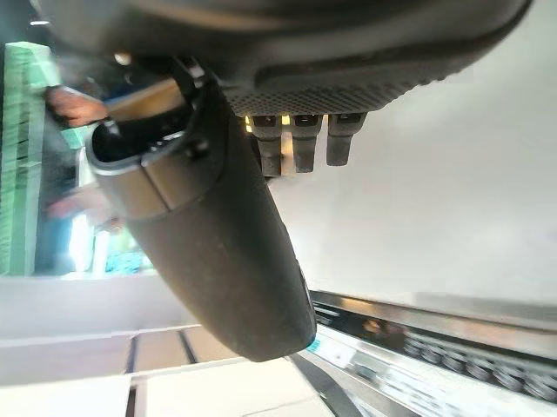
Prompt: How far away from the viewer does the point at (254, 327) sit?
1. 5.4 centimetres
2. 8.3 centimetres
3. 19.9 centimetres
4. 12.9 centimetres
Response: 2

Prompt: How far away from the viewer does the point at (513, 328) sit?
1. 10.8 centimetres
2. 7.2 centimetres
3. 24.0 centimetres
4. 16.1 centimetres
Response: 4

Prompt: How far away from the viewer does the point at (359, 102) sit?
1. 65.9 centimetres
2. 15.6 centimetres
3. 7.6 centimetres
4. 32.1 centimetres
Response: 3

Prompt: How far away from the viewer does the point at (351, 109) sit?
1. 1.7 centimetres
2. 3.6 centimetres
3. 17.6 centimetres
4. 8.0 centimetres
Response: 4

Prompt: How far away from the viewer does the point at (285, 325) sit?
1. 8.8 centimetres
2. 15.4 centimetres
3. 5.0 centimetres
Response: 1

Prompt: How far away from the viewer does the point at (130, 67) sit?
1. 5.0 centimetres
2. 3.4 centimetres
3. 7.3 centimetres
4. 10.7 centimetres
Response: 1

